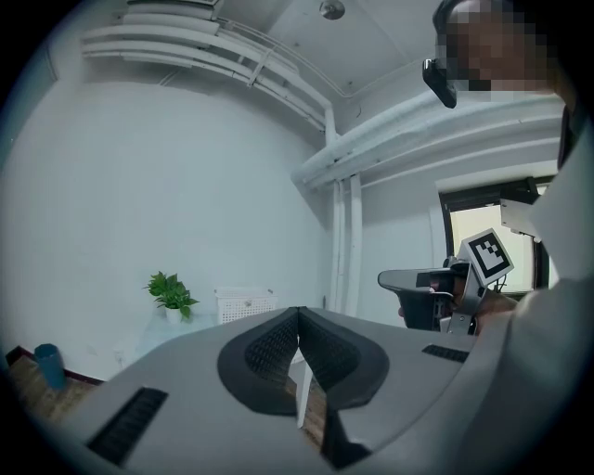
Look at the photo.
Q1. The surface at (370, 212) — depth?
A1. 120.7 cm

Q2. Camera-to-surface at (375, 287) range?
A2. 106.6 cm

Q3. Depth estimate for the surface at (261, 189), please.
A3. 117.5 cm

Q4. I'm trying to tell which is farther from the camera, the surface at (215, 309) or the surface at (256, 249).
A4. The surface at (256, 249)

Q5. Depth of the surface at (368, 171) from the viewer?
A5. 121.6 cm

